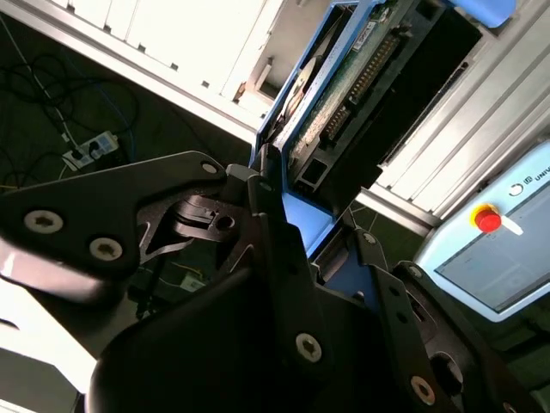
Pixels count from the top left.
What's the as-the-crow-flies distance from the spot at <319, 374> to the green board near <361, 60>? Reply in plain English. The straight-line distance between the spot at <319, 374> and the green board near <361, 60> is 0.103 meters.
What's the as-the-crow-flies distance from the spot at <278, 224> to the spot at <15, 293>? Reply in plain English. The straight-line distance between the spot at <278, 224> and the spot at <15, 293> is 0.061 meters.
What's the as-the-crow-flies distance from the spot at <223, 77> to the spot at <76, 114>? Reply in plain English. The straight-line distance between the spot at <223, 77> and the spot at <76, 114> is 1.117 meters.
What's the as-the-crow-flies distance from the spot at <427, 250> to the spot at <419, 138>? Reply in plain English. The straight-line distance between the spot at <427, 250> and the spot at <419, 138> is 0.165 meters.
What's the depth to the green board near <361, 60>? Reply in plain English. The range from the camera to the green board near <361, 60> is 0.120 meters.
